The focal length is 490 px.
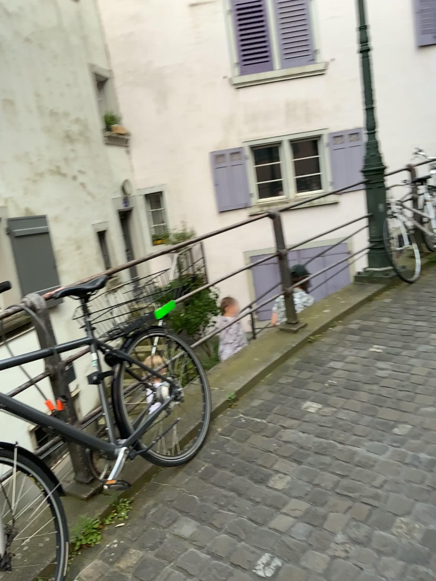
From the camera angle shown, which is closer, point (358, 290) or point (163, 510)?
point (163, 510)

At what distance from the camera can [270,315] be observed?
4.36 meters

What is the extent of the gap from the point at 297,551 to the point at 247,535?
0.21 meters

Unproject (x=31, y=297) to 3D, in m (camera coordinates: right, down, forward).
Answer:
(-0.82, 0.04, 2.12)

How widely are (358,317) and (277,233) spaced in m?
0.97

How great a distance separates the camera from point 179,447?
8.24 ft

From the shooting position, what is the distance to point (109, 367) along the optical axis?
225 cm

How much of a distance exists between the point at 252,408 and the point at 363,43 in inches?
132

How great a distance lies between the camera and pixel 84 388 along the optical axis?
2273 millimetres

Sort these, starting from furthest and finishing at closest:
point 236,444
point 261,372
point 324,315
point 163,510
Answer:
point 324,315, point 261,372, point 236,444, point 163,510

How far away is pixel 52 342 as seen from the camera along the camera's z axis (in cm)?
208

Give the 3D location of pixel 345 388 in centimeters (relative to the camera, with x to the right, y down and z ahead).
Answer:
(75, 59, 289)

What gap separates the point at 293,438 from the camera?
2486mm

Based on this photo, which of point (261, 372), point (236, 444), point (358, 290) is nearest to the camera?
point (236, 444)

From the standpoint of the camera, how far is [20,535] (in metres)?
1.79

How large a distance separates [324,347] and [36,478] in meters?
2.22

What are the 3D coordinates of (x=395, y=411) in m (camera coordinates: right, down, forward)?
(0.93, 0.65, 2.58)

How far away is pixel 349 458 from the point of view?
226 centimetres

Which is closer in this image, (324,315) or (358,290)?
(324,315)

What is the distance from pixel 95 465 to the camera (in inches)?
89.4

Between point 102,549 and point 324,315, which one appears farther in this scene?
point 324,315

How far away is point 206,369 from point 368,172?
8.11 ft

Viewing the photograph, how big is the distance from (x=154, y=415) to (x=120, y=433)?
19 centimetres
